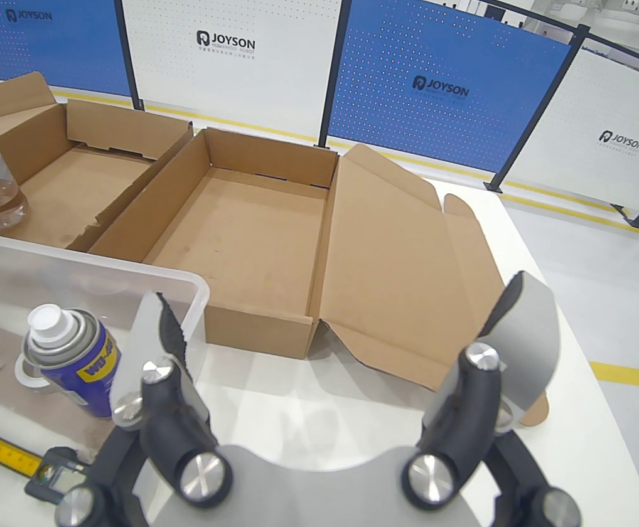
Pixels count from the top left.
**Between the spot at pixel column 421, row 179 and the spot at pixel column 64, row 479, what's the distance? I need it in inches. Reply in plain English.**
The real-world distance between the spot at pixel column 421, row 179 and the spot at pixel column 64, row 479 is approximately 22.6 inches.

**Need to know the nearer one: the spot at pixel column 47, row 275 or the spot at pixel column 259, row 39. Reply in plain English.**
In the comparison between the spot at pixel column 47, row 275 and the spot at pixel column 259, row 39, the closer to the camera is the spot at pixel column 47, row 275.

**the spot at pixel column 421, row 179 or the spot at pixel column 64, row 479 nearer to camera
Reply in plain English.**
Of the spot at pixel column 421, row 179 and the spot at pixel column 64, row 479, the shallower in depth is the spot at pixel column 64, row 479.

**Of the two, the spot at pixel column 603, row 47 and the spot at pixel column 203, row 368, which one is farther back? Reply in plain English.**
Checking the spot at pixel column 603, row 47 against the spot at pixel column 203, row 368, the farther from the camera turns out to be the spot at pixel column 603, row 47.

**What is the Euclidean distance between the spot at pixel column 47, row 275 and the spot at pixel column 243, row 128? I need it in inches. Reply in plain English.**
In the real scene, the spot at pixel column 47, row 275 and the spot at pixel column 243, row 128 are separated by 95.2 inches, point to point.

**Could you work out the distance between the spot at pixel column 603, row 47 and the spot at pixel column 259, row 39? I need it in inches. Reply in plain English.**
The actual distance between the spot at pixel column 603, row 47 and the spot at pixel column 259, row 39 is close to 92.6 inches.

